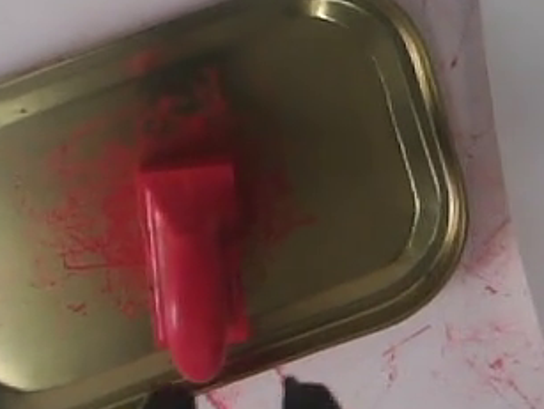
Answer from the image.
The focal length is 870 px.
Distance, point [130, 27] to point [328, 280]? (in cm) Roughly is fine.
8 centimetres
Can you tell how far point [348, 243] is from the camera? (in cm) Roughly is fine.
21 centimetres
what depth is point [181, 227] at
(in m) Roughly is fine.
0.18 metres
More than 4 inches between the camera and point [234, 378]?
yes
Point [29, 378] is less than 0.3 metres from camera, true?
yes
